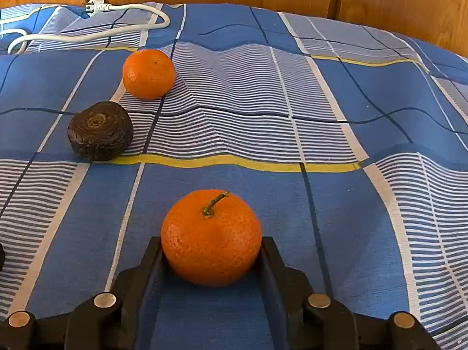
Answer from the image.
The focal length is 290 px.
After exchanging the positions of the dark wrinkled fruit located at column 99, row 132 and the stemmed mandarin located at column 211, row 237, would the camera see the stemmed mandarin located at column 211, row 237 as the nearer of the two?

no

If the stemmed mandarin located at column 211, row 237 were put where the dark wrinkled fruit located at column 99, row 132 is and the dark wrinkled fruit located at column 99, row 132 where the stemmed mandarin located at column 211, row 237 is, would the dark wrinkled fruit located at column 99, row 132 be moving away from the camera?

no

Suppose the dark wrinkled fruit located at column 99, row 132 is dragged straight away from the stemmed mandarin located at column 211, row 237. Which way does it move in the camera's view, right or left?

left

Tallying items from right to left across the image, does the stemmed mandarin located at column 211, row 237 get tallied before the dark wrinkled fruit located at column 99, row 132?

yes

